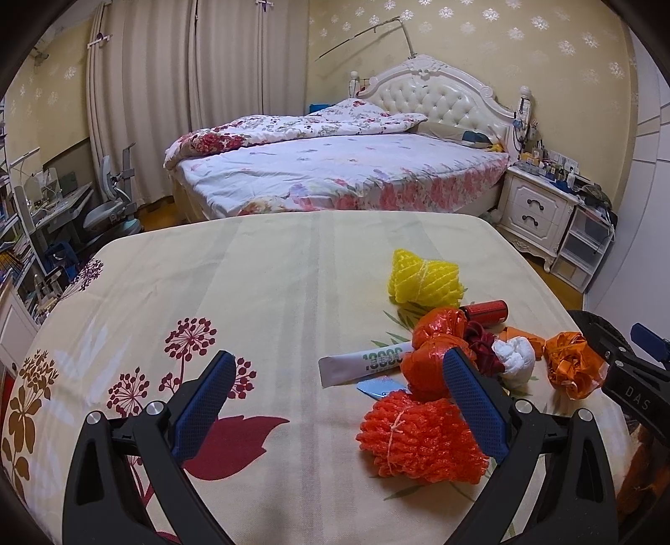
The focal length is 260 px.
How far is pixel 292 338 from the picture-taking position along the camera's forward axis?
0.220 metres

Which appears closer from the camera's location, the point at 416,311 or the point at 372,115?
the point at 416,311

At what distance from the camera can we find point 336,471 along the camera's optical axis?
0.132 meters

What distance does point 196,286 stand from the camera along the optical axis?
26.9cm

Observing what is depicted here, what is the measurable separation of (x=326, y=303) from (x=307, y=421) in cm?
12.1

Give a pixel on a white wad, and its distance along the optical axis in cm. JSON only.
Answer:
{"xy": [515, 356], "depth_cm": 15.5}

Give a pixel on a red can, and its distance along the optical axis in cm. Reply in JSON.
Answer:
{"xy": [486, 311], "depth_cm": 21.3}

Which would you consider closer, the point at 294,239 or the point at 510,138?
the point at 294,239

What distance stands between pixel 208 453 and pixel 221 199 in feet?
1.918

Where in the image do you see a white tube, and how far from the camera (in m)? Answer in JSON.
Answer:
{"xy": [364, 363], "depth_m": 0.190}

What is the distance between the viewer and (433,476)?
9.3 centimetres

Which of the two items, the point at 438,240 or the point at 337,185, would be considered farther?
the point at 337,185

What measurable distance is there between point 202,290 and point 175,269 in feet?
0.240

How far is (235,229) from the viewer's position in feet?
1.220

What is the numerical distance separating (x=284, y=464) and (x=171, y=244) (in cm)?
36.2

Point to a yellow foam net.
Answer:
(423, 279)

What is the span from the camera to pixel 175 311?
0.239 meters

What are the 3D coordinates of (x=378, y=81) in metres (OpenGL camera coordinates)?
(0.402, 2.018, -1.993)

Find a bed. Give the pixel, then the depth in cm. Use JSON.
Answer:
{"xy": [335, 176], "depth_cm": 61.4}

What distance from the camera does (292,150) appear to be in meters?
0.903

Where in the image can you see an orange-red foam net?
[419, 440]

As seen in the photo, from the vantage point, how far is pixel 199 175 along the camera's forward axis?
77.2 centimetres

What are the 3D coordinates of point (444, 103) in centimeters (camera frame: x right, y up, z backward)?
(88.6, 149.2, -164.3)
